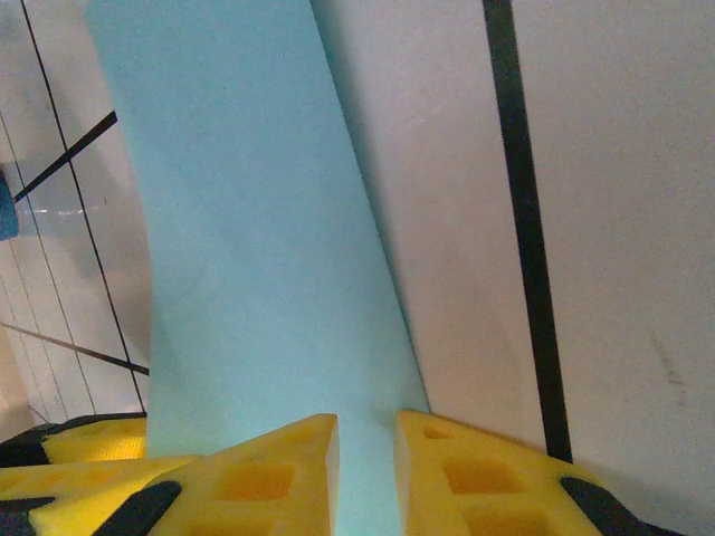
Which object lies further away from the lens, the point at (122, 190) or the point at (498, 316)?
A: the point at (122, 190) B: the point at (498, 316)
Answer:
A: the point at (122, 190)
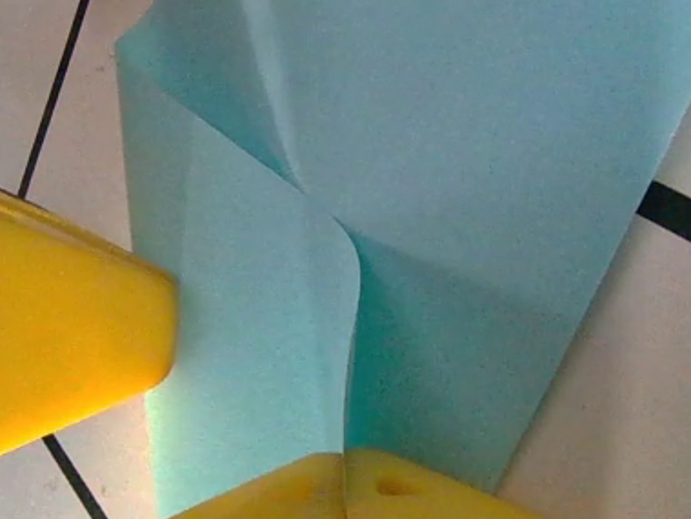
Which object lies further away from the lens, the point at (50, 73) or the point at (460, 101)?
A: the point at (460, 101) B: the point at (50, 73)
Answer:
B: the point at (50, 73)
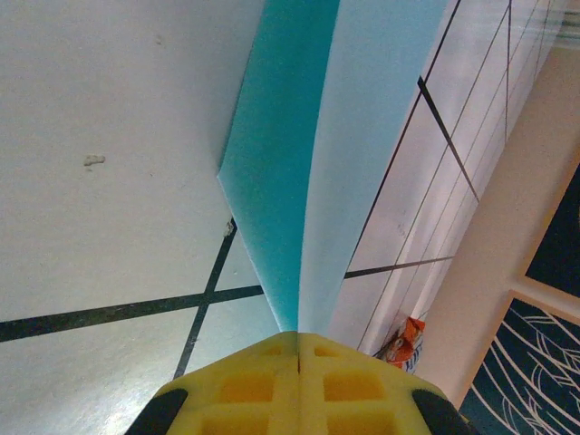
Which object lies further away from the lens, the point at (538, 172) or the point at (195, 159)?
A: the point at (195, 159) B: the point at (538, 172)
Answer:
B: the point at (538, 172)
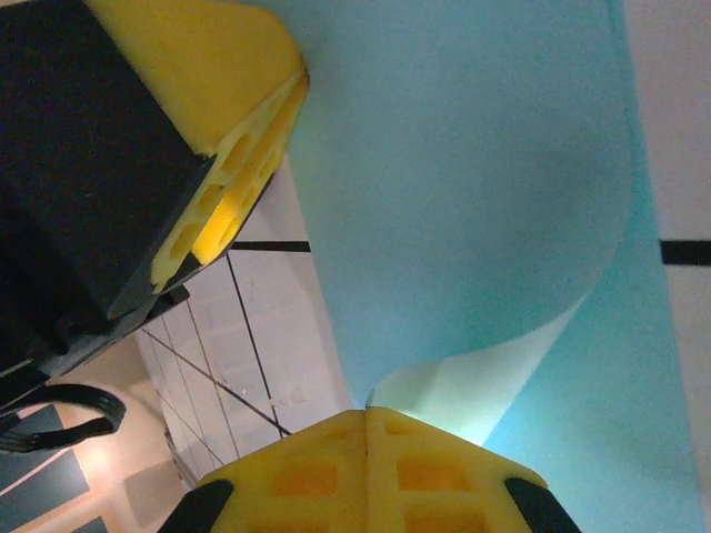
Which object lies further away from the lens, the point at (53, 504) or the point at (227, 453)?
A: the point at (53, 504) B: the point at (227, 453)
Answer:
A: the point at (53, 504)
